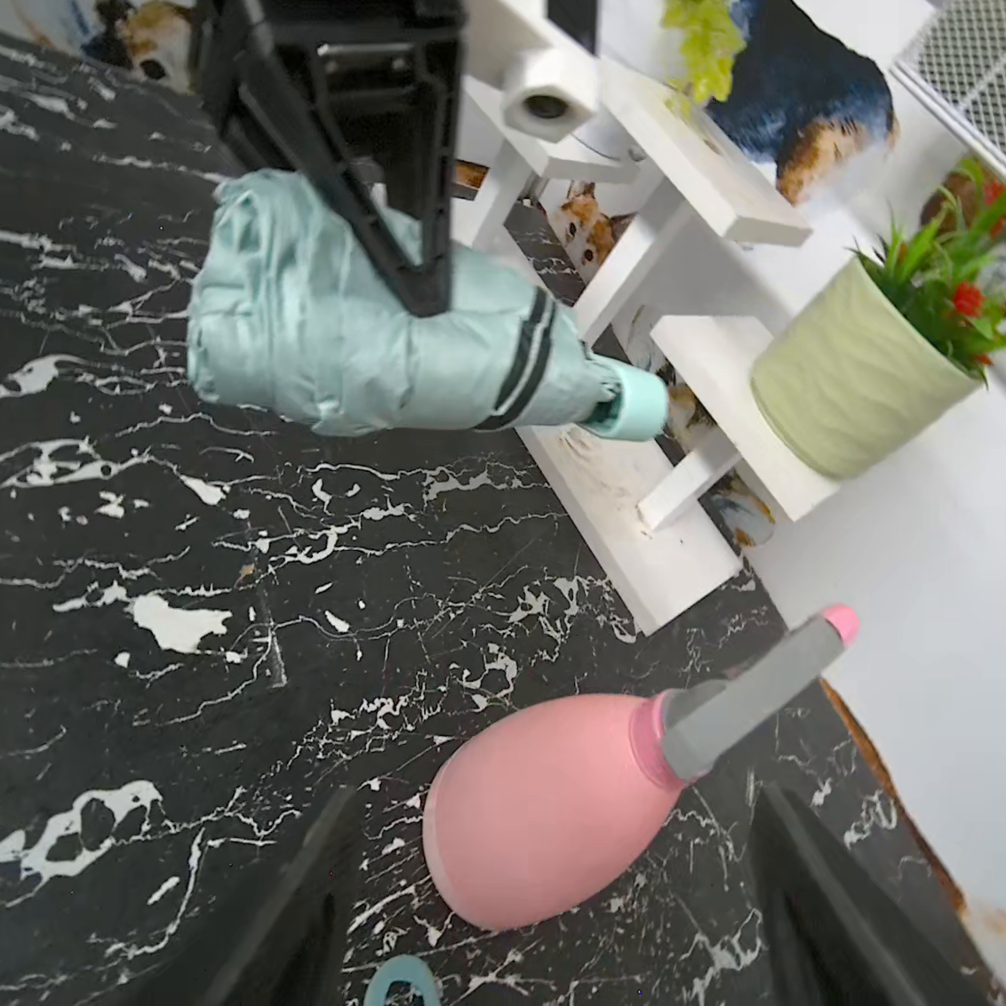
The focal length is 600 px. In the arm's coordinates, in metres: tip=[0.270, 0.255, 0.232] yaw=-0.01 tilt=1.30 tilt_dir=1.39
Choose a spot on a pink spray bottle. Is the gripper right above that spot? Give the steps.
Pink spray bottle: at (552, 800)
Going straight down, the gripper lands at: (253, 993)
Offset right in the image ~ 0.072 m
Offset up in the image ~ 0.051 m
Image right, in the arm's axes = (cos(yaw), sin(yaw)) = (cos(-0.01), sin(-0.01)) = (1.000, -0.010)
Image up, in the arm's axes = (-sin(yaw), cos(yaw)) = (0.010, 1.000)
Move = offset right * image right + offset up * image up = 0.072 * (1.000, -0.010) + 0.051 * (0.010, 1.000) = (0.073, 0.050) m
New position = tip + move = (0.270, 0.255) + (0.073, 0.050) = (0.343, 0.305) m
Distance to move = sqrt(0.073**2 + 0.050**2) = 0.088 m
Lined up (within 0.02 m)? 0.088 >= 0.02, so no
